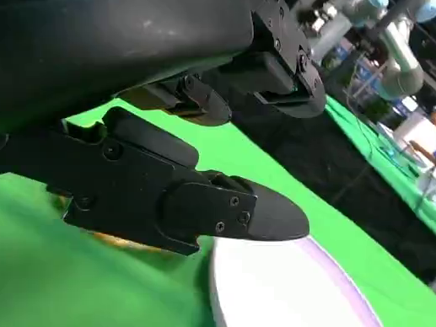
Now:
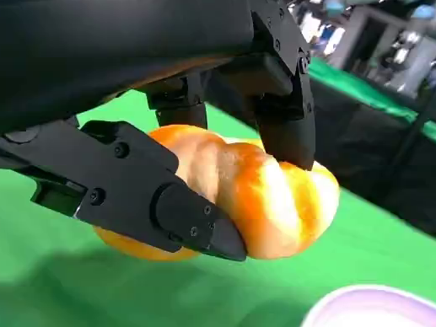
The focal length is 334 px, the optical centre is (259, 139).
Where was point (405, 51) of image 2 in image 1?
[322, 21]
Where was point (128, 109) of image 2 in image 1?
hidden
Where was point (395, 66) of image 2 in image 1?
[311, 32]
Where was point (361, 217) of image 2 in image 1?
[258, 164]
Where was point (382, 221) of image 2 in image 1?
[273, 169]
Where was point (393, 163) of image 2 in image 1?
[289, 121]
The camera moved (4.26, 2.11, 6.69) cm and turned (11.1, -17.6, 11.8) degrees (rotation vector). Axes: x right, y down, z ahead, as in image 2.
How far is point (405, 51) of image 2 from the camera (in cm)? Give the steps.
In image 1: (322, 21)
Lens distortion: small
Without the rotation = (322, 21) rotated by (-11.1, 17.6, -11.8) degrees = (410, 60)
Disparity in y = 60 - 51 = 9 px, too small to triangulate
Estimated depth ≈ 133.8 cm
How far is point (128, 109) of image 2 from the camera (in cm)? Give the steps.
In image 1: hidden, so can't triangulate
Estimated depth ≈ 39.0 cm
